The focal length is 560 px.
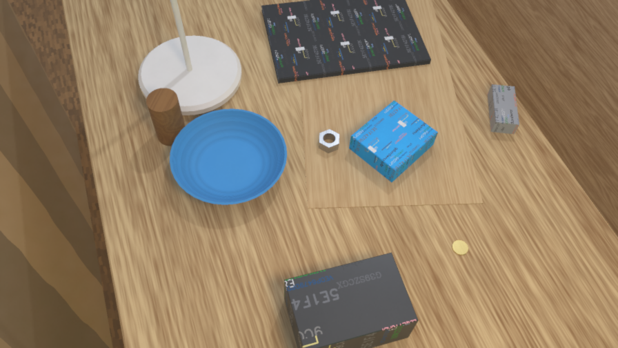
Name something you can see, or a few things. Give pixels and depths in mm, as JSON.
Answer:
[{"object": "box", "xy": [392, 141], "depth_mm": 710}, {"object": "bowl", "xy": [228, 157], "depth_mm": 720}]

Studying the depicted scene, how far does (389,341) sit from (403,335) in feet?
0.054

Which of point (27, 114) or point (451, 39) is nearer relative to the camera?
point (451, 39)

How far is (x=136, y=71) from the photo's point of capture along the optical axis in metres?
0.800

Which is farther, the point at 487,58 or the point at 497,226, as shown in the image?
the point at 487,58

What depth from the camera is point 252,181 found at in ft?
2.302

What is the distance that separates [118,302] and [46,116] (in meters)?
0.990

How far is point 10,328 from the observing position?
80.4 cm

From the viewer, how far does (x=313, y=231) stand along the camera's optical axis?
67.1cm

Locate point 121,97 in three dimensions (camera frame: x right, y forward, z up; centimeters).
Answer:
(-25.8, 77.3, 10.5)

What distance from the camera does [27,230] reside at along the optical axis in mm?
1014

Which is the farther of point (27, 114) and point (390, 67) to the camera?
point (27, 114)

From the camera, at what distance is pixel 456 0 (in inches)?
53.29

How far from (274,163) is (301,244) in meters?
0.111

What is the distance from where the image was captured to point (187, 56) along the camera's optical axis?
75.6 cm

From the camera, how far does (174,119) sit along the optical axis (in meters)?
0.694

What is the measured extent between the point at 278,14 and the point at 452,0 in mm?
672

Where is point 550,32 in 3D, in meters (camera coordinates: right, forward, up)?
(0.459, 1.071, 0.269)
